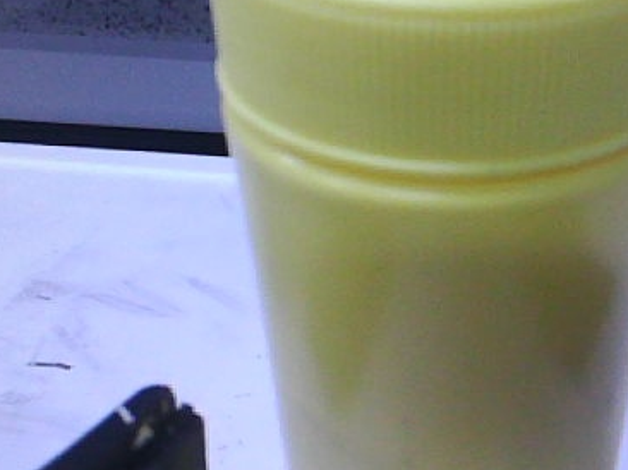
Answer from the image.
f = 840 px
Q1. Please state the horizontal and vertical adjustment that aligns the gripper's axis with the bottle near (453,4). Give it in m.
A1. right by 0.00, up by 0.06

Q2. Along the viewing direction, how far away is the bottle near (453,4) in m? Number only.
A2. 0.09

